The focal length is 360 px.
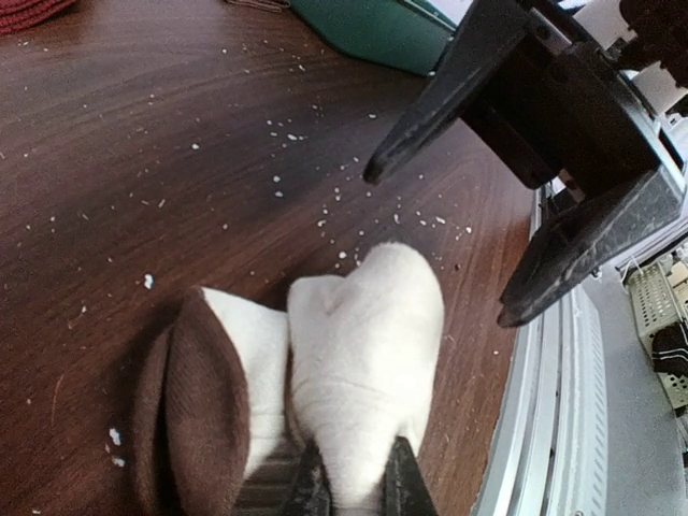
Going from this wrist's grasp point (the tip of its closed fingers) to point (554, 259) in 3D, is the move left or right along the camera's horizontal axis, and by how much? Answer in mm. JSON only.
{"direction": "right", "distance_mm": 68}

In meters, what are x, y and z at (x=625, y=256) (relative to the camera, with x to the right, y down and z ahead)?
(0.549, -0.024, 0.590)

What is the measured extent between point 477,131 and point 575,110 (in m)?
0.050

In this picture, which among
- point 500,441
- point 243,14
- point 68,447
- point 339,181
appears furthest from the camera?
point 243,14

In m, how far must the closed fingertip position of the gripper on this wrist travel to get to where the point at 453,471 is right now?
0.066

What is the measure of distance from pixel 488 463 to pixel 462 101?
155 mm

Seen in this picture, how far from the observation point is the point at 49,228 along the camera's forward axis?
0.294 feet

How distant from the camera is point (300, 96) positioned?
22.2 centimetres

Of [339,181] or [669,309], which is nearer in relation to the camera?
[339,181]

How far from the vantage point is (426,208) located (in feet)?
0.770

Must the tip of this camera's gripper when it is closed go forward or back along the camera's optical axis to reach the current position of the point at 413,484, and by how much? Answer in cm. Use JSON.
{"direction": "back", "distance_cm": 2.5}

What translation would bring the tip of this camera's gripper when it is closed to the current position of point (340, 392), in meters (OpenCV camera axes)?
(-0.004, -0.022, -0.008)

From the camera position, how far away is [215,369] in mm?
89

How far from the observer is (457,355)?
173mm

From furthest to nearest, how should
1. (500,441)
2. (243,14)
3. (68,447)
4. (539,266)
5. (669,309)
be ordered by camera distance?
(669,309), (243,14), (500,441), (539,266), (68,447)

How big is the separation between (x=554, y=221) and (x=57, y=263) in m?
0.190

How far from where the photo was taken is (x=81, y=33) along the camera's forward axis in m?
0.136

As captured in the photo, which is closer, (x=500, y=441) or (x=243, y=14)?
(x=500, y=441)

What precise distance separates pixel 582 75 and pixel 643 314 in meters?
0.596

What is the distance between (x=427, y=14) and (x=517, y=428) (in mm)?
370

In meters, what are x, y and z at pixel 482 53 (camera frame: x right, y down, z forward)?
(0.039, -0.066, 0.093)

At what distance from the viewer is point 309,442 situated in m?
0.082

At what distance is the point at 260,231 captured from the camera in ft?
0.471

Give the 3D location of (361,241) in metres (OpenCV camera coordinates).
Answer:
(0.004, -0.013, 0.177)

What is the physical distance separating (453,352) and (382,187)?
105mm

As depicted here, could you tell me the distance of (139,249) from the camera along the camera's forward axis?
0.352ft

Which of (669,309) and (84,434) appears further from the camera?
(669,309)
